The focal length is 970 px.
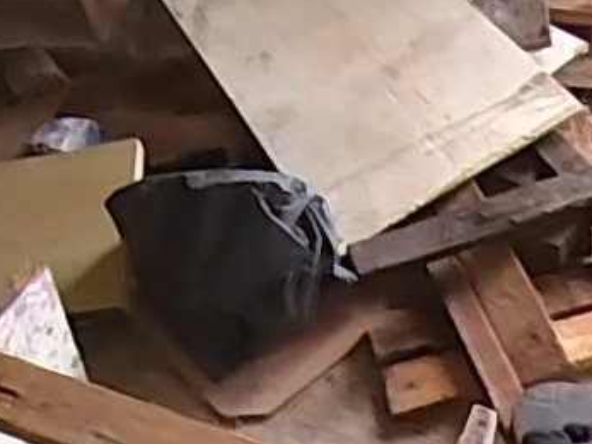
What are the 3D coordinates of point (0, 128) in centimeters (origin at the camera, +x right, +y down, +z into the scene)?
(-34.0, -10.9, 116.9)

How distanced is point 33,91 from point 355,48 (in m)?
0.400

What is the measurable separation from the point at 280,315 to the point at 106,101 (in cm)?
40.7

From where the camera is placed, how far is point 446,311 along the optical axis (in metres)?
0.835

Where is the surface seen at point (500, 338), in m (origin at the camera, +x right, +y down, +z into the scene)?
(0.169, 0.097, 0.800)

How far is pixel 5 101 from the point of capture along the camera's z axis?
3.852 ft

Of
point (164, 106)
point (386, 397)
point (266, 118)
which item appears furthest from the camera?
point (164, 106)

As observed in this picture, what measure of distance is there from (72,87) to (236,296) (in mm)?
419

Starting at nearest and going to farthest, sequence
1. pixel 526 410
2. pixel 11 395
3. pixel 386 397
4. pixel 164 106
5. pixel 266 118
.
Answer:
1. pixel 11 395
2. pixel 526 410
3. pixel 386 397
4. pixel 266 118
5. pixel 164 106

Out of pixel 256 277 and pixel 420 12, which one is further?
pixel 420 12

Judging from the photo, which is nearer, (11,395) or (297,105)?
(11,395)

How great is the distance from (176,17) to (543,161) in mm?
453

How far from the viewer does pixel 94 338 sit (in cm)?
89.7

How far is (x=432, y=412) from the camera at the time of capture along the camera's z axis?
0.796 m

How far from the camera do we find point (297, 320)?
0.838 m

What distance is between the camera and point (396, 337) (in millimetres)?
840

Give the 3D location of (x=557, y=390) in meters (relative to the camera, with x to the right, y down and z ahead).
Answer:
(0.201, 0.130, 0.743)

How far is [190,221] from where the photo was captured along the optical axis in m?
0.856

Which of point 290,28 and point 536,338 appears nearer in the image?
point 536,338

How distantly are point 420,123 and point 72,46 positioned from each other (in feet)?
1.661

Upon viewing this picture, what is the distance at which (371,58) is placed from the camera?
0.991 m

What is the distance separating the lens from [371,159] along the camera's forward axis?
90.7 centimetres

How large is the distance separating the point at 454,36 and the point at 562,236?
0.261m
